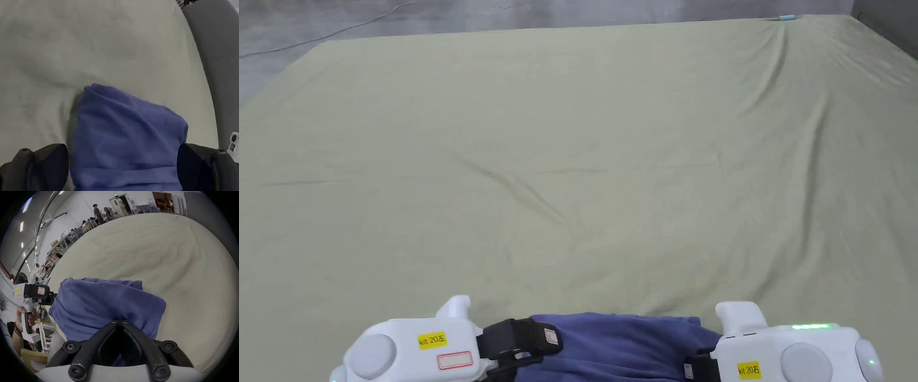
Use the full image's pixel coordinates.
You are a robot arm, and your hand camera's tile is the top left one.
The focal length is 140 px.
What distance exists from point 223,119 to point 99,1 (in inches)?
40.04

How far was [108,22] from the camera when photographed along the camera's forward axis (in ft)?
0.679

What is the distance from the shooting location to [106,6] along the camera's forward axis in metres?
0.213

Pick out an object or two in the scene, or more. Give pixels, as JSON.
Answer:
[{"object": "shirt", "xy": [123, 121]}]

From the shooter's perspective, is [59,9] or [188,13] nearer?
[59,9]

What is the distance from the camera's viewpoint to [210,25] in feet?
3.226

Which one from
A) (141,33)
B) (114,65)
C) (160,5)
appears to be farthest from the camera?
(160,5)

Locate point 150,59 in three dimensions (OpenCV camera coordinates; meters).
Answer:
(0.064, -0.074, 0.281)

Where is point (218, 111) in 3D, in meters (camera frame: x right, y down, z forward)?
(0.691, 0.129, 0.840)

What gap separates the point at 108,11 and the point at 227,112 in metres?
0.988

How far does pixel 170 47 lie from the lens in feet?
1.356

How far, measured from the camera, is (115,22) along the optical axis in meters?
0.221

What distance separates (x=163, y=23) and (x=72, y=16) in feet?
1.258

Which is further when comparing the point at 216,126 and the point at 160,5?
the point at 216,126

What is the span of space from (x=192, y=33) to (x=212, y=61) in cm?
34.5

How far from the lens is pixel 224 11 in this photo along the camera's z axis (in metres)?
0.886

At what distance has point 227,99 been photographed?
0.804 meters

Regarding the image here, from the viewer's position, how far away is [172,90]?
0.330 metres
